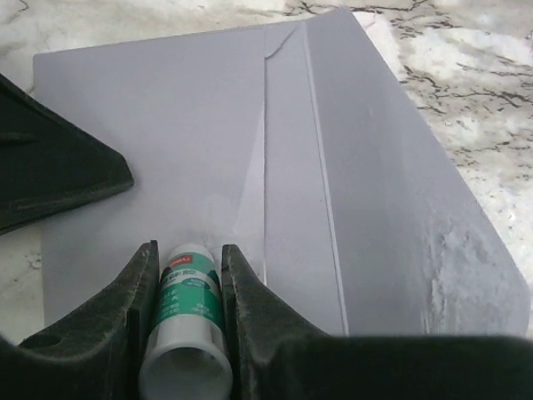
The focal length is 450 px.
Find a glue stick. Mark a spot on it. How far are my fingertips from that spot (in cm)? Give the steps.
Where the fingertips would meet: pixel (196, 257), depth ≈ 14.9 cm
Glue stick: pixel (185, 375), depth ≈ 9.6 cm
Ahead = object depth - fingertip depth = 9.6 - 14.9 = -5.3 cm
Right of the fingertips ≈ 0.0 cm
Down from the fingertips ≈ 1.9 cm
Distance = √(ahead² + right² + down²) = √((-5.3)² + 0.0² + 1.9²) = 5.6 cm
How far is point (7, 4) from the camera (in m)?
0.19
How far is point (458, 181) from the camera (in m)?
0.17
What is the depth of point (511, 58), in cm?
17.2
